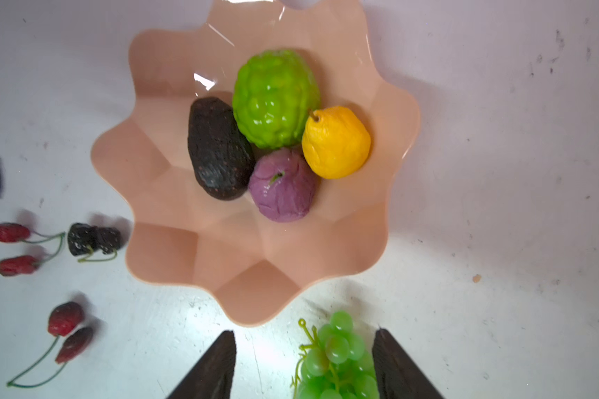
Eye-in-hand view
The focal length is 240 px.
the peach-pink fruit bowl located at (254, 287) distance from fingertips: 9.8 centimetres.
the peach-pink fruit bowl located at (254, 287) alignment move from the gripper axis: Left by 3.8 centimetres; down by 4.6 centimetres.
